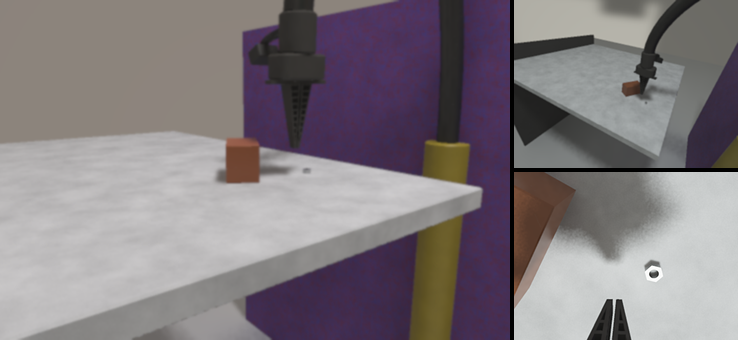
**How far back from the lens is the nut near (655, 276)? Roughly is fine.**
The camera is 201 millimeters from the nut near (655, 276).

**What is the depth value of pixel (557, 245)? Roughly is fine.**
It's 195 millimeters away.

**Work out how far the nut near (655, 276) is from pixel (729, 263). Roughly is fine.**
approx 61 millimeters

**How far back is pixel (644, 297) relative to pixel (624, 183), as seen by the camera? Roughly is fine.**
Around 38 millimeters deeper.

